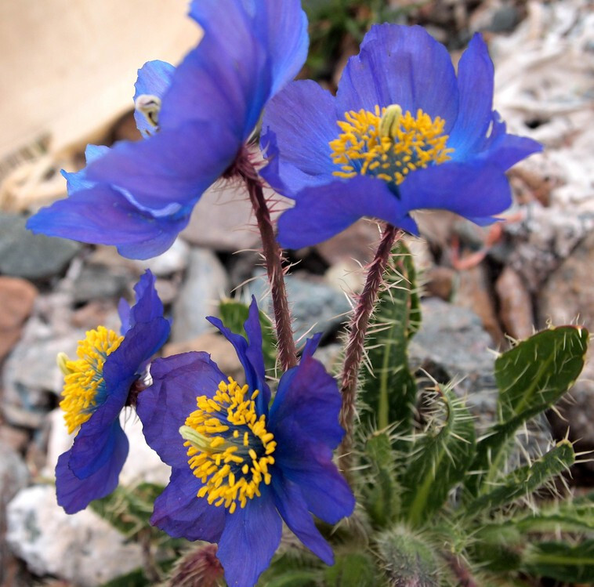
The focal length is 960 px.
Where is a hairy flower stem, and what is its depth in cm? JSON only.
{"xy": [360, 339], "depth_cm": 22.8}
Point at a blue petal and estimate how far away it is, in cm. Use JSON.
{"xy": [108, 222], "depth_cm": 20.4}
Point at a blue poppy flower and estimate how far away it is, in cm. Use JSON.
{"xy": [390, 139], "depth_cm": 21.0}
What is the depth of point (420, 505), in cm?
28.1
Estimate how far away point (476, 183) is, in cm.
18.9
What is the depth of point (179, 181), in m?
0.193
